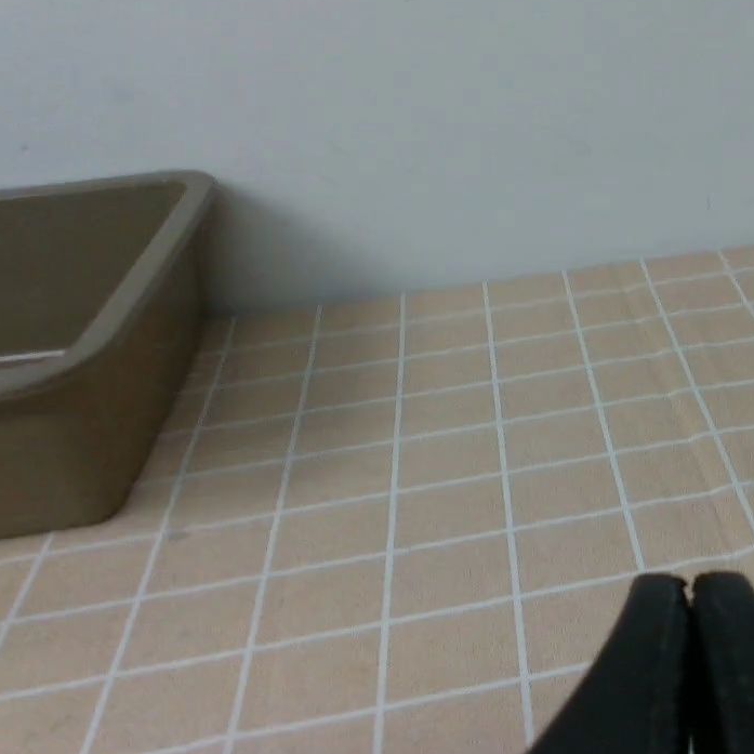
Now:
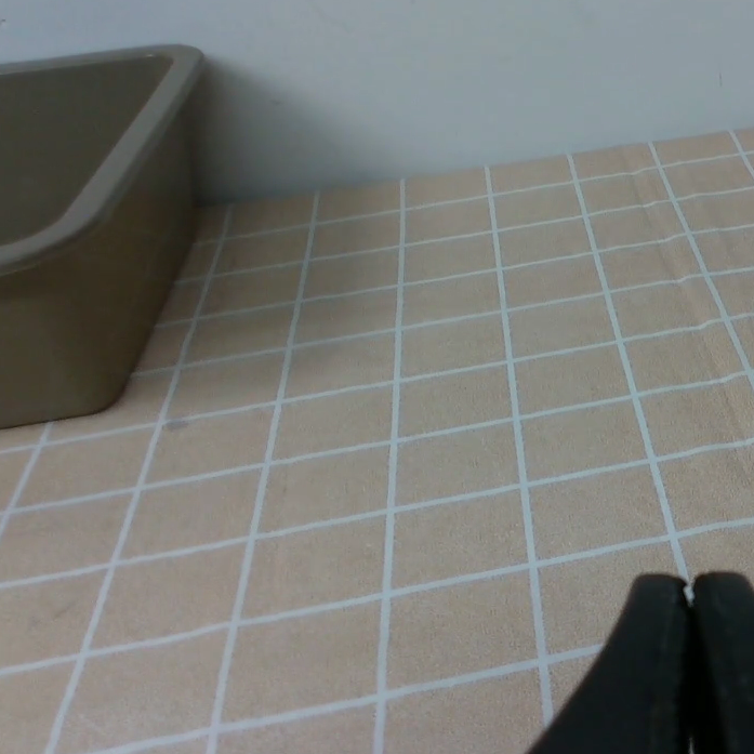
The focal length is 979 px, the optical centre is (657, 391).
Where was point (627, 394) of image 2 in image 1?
[619, 506]
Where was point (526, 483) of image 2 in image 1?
[519, 594]
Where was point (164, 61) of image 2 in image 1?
[178, 186]
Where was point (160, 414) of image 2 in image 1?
[161, 525]
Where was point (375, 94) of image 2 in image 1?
[380, 215]
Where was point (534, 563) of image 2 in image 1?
[526, 676]
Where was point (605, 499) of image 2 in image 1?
[596, 611]
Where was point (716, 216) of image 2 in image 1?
[705, 332]
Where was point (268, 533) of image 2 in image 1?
[265, 645]
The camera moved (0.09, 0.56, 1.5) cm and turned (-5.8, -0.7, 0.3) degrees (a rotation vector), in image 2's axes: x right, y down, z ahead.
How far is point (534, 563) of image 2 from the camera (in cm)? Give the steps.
Match in image 1: (526, 676)
Lens distortion: small
With the camera's turn undone = (526, 676) rotated by (5.8, 0.7, -0.3) degrees = (542, 572)
Shift in y = 572 - 563 = 9 px, too small to triangulate
Depth by eye ≈ 32.5 cm
